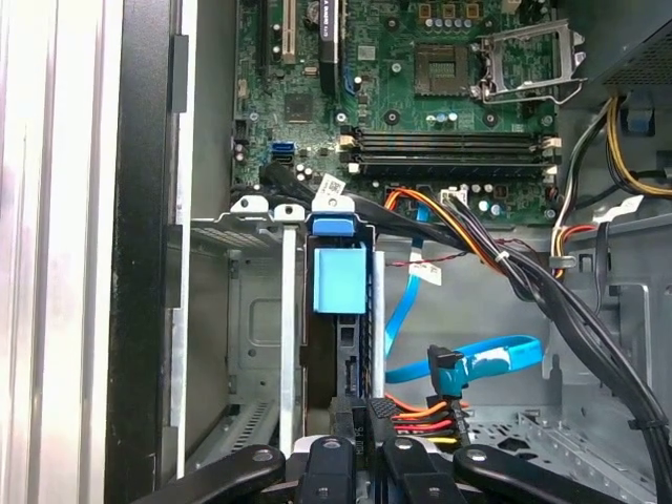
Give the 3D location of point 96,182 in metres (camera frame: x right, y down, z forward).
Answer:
(-0.192, -0.060, 0.335)

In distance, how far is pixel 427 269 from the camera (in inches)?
10.50

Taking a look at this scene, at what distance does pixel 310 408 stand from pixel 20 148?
13.11 inches

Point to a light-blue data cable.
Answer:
(473,362)

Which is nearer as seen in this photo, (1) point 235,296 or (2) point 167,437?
(2) point 167,437

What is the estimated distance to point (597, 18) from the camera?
276 mm

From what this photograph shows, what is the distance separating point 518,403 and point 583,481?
103mm

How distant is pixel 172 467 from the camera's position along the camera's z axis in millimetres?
156

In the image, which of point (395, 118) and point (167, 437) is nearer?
point (167, 437)

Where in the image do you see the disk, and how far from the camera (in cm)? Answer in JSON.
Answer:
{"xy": [341, 316], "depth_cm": 17.3}

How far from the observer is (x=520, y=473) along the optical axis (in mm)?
102

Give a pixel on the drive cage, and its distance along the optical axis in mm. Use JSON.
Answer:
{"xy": [264, 316], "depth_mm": 322}

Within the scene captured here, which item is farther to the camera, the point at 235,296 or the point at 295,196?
the point at 235,296

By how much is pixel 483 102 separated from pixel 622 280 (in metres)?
0.159

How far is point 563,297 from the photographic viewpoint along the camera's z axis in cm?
22.7

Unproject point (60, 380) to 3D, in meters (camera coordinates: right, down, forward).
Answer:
(-0.215, 0.098, 0.325)

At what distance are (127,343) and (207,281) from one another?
0.382 ft

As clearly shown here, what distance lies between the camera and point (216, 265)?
28.9cm

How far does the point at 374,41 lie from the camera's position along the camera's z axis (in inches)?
12.61

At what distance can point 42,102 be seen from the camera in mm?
339
